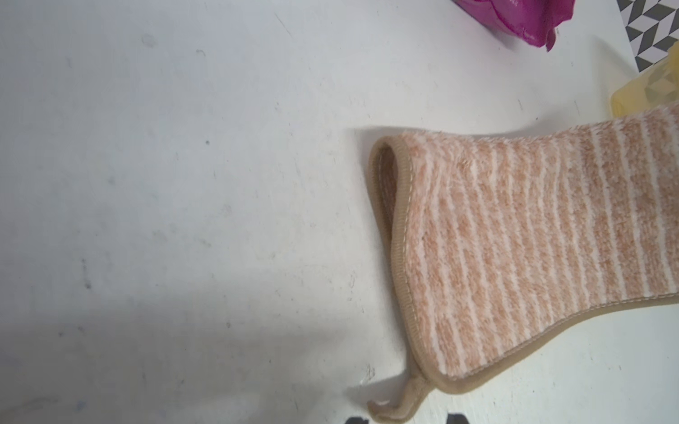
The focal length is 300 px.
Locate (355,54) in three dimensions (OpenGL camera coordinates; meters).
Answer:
(0.010, 0.081, -0.175)

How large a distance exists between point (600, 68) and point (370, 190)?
42.2 cm

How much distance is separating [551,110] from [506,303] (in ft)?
0.683

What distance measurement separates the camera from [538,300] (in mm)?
166

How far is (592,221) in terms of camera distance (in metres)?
0.184

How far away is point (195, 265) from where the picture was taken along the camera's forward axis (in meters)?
0.112

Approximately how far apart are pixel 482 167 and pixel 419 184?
0.051 m

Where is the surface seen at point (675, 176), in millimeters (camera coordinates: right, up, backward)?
(212, 22, -171)

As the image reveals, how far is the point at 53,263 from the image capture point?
9.8 cm

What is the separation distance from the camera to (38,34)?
115 mm

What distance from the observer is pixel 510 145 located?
180 millimetres

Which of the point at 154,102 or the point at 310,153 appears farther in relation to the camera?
the point at 310,153

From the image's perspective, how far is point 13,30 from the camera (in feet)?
0.369

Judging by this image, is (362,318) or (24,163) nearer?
(24,163)

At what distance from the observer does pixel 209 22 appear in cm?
14.2

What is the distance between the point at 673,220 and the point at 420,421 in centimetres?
20.1

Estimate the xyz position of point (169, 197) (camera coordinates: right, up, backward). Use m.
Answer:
(-0.059, 0.004, -0.116)

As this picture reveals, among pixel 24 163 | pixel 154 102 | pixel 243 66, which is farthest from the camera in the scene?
pixel 243 66

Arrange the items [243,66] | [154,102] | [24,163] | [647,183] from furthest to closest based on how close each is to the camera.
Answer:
[647,183] > [243,66] > [154,102] > [24,163]

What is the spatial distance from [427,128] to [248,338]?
0.146m

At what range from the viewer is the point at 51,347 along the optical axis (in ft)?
0.301

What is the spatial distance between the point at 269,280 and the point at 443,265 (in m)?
0.084

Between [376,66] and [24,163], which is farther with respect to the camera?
[376,66]
